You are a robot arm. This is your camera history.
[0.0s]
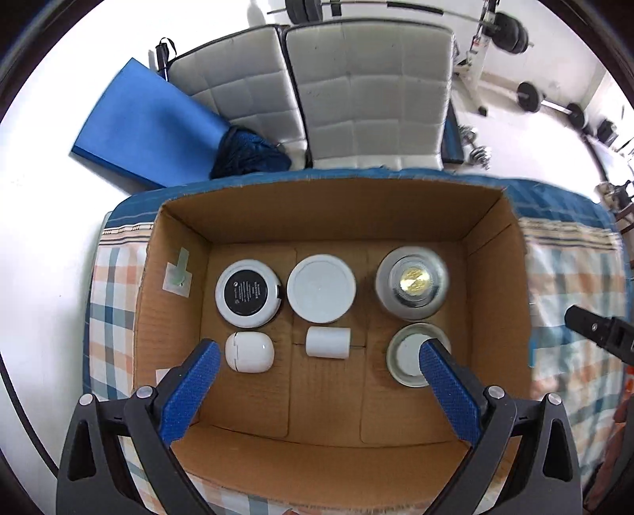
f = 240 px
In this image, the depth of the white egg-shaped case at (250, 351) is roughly 23.6 cm.
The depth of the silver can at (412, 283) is 19.9 cm.
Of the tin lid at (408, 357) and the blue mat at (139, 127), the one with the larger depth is the blue mat.
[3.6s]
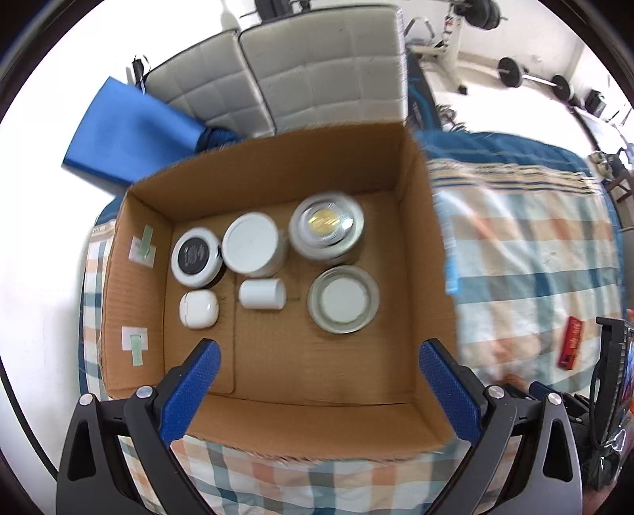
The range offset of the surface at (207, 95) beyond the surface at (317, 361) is 32.5 cm.
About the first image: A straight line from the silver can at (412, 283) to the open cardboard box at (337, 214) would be 9.4 cm long.
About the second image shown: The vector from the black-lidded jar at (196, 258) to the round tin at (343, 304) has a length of 18.1 cm.
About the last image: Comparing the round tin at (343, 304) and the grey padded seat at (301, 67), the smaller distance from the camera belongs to the round tin.
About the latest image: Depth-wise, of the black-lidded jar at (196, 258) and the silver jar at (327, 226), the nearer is the silver jar.
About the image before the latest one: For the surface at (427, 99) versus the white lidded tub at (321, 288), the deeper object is the surface at (427, 99).
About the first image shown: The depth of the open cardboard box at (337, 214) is 22.4 cm.
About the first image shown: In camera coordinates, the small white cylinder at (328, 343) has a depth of 22.8 cm.
